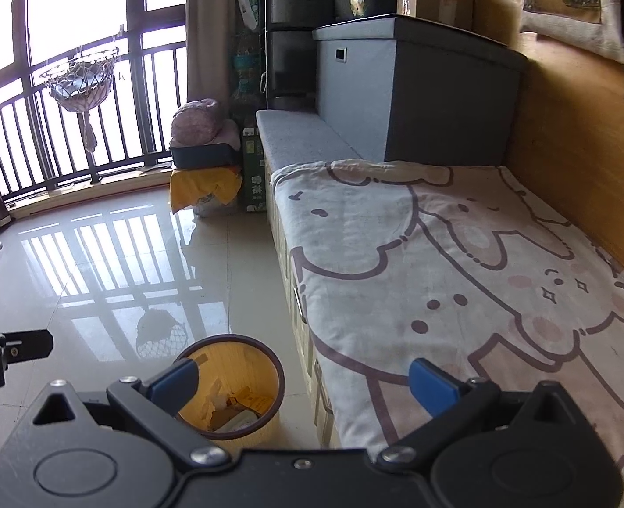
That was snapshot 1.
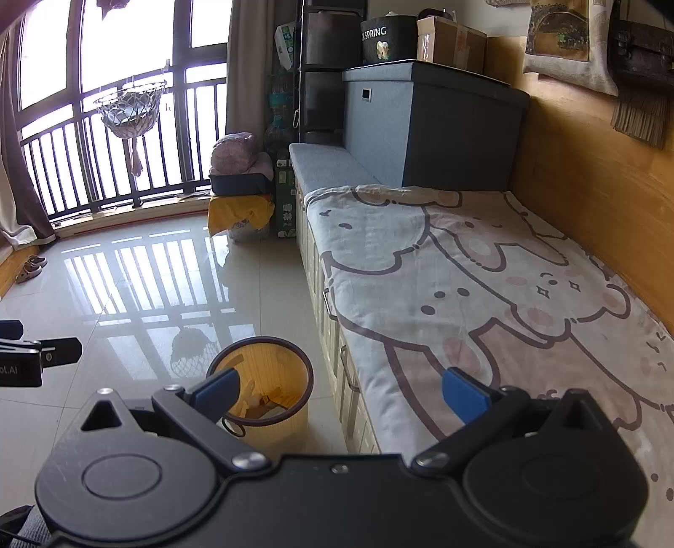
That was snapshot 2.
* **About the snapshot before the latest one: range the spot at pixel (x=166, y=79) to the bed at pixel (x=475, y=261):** 194.0 centimetres
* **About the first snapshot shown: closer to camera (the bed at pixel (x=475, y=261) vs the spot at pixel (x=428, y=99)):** The bed at pixel (x=475, y=261)
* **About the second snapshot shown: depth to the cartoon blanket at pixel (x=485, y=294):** 45.4 centimetres
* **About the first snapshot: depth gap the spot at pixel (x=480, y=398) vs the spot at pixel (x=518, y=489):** 3.6 centimetres
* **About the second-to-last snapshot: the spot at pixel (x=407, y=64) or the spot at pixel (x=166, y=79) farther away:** The spot at pixel (x=166, y=79)
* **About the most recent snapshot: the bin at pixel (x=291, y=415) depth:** 59.2 centimetres
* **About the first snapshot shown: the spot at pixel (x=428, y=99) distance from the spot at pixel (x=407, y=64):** 9.0 centimetres
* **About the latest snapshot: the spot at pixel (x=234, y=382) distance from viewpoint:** 11.8 centimetres
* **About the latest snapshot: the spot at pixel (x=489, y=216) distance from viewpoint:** 70.6 centimetres
